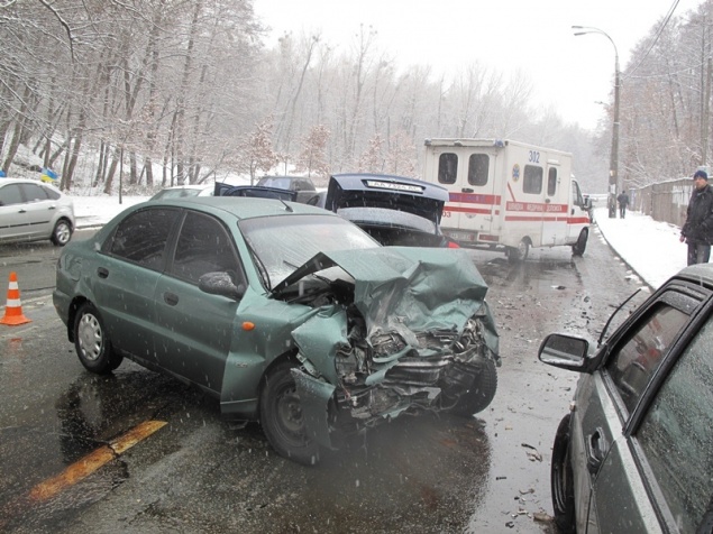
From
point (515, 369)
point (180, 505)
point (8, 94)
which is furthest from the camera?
point (8, 94)

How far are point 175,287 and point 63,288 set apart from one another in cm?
174

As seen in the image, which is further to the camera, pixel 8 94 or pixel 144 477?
pixel 8 94

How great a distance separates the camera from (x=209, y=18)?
30.8 metres

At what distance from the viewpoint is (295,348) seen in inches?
142

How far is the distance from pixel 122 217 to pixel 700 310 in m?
4.65

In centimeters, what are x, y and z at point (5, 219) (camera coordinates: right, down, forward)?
(-777, -105, 1280)

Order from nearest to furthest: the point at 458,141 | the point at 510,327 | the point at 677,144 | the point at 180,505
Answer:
the point at 180,505 < the point at 510,327 < the point at 458,141 < the point at 677,144

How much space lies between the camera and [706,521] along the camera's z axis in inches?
52.7

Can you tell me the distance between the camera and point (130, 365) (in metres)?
5.54

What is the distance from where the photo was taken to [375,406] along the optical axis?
3.47 metres

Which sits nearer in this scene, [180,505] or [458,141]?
[180,505]

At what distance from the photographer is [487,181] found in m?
13.2

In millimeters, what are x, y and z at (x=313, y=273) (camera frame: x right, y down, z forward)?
(-280, 41, 3799)

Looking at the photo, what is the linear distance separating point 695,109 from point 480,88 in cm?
3171

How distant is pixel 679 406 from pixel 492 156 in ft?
39.5

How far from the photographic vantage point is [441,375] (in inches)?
152

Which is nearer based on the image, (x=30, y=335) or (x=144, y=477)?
(x=144, y=477)

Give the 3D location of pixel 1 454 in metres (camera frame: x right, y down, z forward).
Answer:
(-2.27, 1.20, 3.70)

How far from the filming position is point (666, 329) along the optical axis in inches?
87.2

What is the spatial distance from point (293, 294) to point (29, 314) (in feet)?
16.9

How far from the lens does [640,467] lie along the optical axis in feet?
5.69

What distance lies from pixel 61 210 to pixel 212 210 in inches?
459
